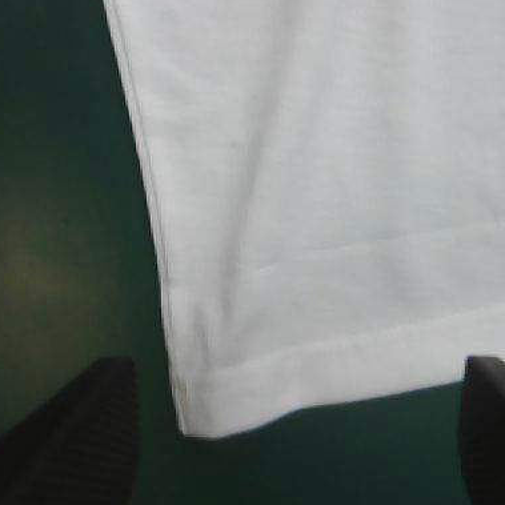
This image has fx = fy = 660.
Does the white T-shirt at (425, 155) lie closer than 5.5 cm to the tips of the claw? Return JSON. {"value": false}
